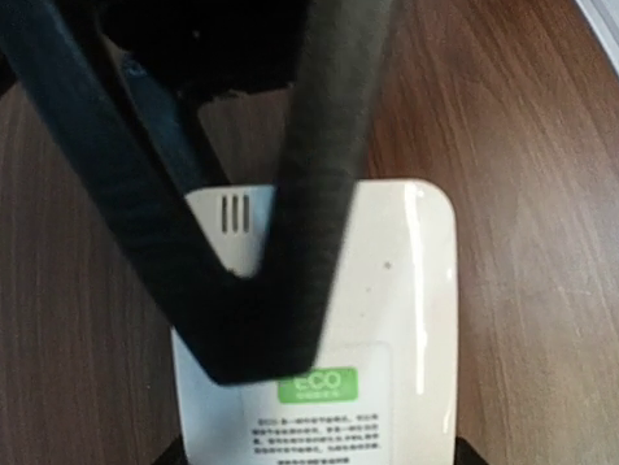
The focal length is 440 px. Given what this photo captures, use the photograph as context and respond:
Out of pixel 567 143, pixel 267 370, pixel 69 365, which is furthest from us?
pixel 69 365

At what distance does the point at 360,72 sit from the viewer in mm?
53

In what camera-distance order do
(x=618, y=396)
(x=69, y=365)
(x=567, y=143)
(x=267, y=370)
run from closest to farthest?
(x=267, y=370) → (x=618, y=396) → (x=567, y=143) → (x=69, y=365)

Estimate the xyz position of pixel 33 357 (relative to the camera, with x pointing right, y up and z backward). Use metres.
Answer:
(-0.177, -0.079, -0.233)

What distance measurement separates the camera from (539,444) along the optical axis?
0.159 metres

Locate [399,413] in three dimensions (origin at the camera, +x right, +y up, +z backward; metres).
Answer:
(0.016, -0.033, -0.075)

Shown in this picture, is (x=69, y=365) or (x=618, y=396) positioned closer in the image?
(x=618, y=396)

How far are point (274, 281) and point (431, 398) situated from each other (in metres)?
0.040

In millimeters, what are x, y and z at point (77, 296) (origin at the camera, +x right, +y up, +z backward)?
(-139, -38, -235)

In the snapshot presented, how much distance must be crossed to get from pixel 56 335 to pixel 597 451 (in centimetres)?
29.8

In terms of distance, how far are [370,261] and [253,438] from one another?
0.129ft

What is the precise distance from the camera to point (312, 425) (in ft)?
0.245

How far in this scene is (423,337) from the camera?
0.249ft

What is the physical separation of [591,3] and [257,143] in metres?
0.223

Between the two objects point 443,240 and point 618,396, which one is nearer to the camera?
point 443,240

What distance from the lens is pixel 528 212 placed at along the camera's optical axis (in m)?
0.188

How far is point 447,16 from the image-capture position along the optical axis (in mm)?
226

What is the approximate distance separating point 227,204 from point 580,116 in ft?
0.663

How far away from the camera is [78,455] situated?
209mm

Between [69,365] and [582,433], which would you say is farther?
[69,365]

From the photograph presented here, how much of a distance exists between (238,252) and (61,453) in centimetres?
23.4

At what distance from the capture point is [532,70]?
0.205m

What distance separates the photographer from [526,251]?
0.184 meters
